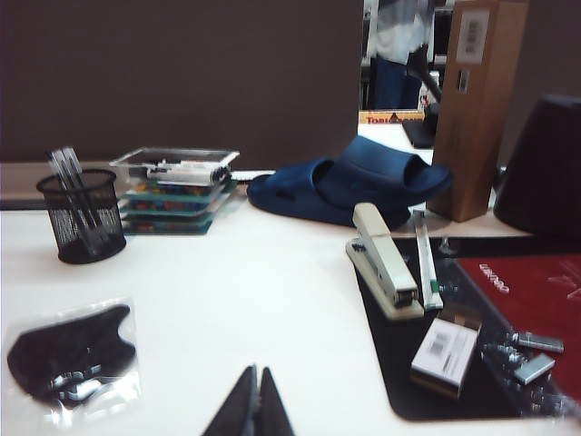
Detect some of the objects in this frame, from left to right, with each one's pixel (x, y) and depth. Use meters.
1. black mat: [22, 204], 0.714 m
2. clear plastic bag: [76, 368], 0.359 m
3. black mesh pen holder: [86, 224], 0.515 m
4. stacked plastic case: [173, 191], 0.624 m
5. blue slipper: [291, 191], 0.634 m
6. beige stapler: [374, 252], 0.453 m
7. blue slipper: [388, 178], 0.562 m
8. black mat: [396, 343], 0.378 m
9. small cardboard box: [441, 362], 0.335 m
10. tall cardboard box: [486, 35], 0.521 m
11. clear plastic bag: [497, 346], 0.369 m
12. black speaker: [539, 189], 0.565 m

